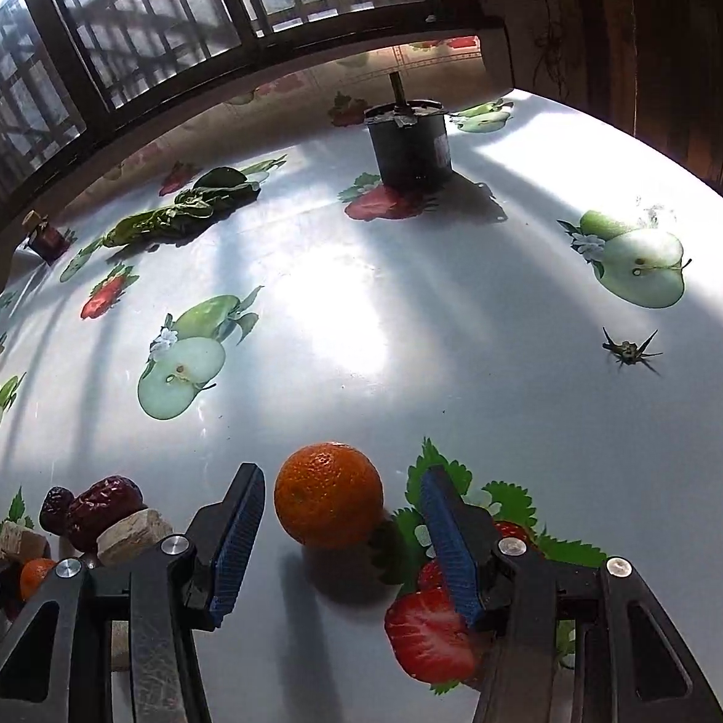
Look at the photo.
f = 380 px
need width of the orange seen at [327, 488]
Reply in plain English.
For the orange seen at [327, 488], the width is 33 mm.

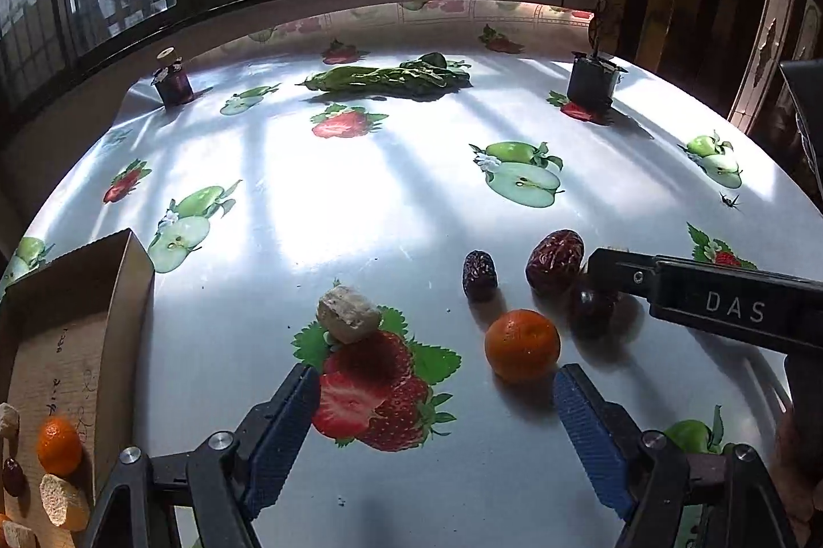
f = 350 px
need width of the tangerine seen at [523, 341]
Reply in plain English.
For the tangerine seen at [523, 341], the width is 32 mm.

